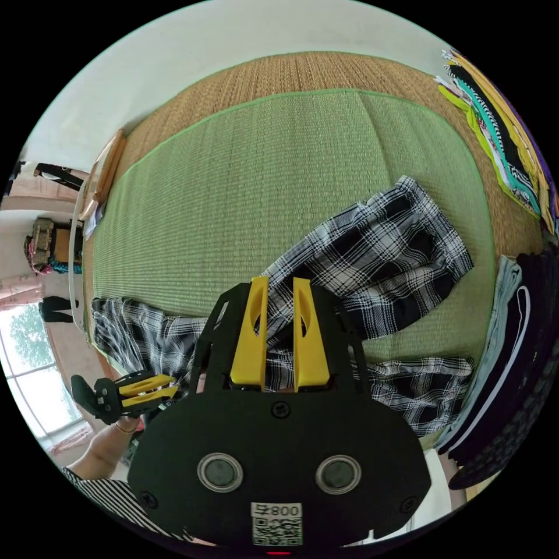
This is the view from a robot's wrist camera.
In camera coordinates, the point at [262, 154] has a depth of 19.9 cm.
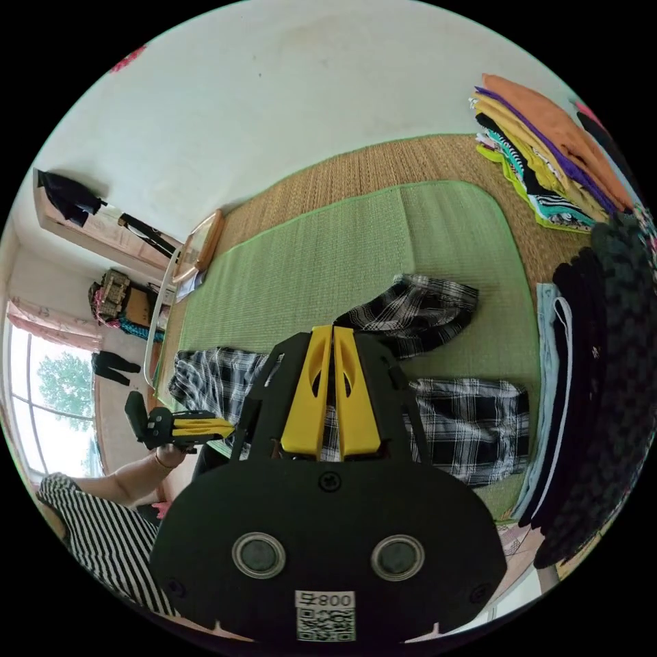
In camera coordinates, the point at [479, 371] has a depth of 24.6 cm.
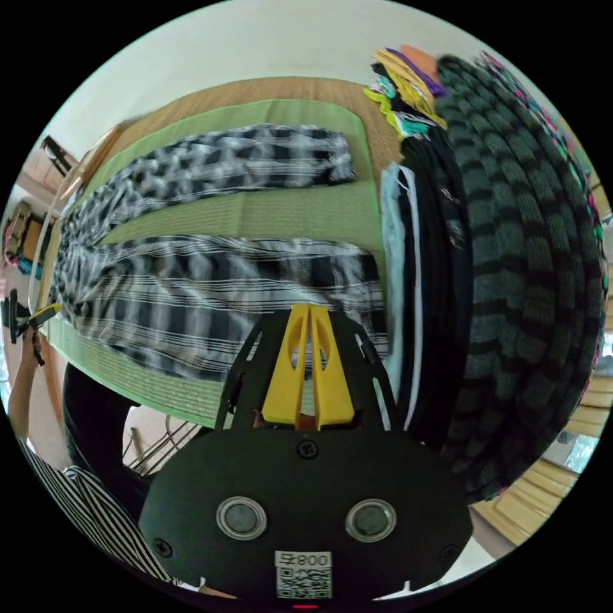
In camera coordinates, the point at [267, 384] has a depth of 6.9 cm.
